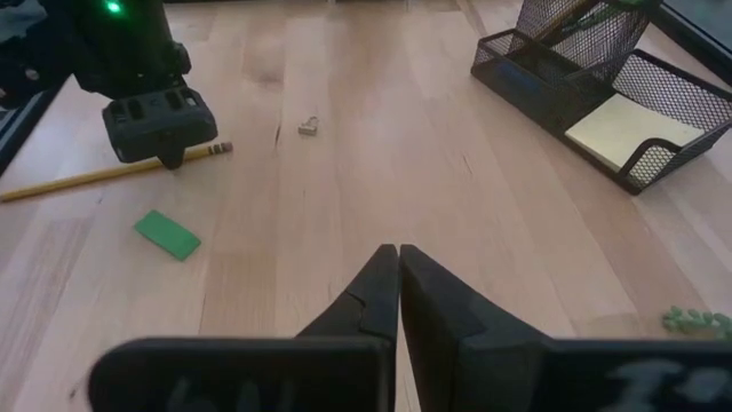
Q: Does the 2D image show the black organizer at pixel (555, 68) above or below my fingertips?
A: Above
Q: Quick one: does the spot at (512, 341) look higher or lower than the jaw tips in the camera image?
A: Lower
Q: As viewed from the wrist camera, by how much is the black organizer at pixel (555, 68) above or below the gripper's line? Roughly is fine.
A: Up 52 millimeters
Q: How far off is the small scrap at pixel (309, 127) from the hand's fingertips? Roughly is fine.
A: 257 millimeters
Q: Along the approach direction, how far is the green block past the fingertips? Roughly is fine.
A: 148 millimeters
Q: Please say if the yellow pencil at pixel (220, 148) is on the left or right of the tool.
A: Left
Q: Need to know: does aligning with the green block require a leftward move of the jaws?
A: Yes
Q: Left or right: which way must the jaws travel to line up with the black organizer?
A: Right
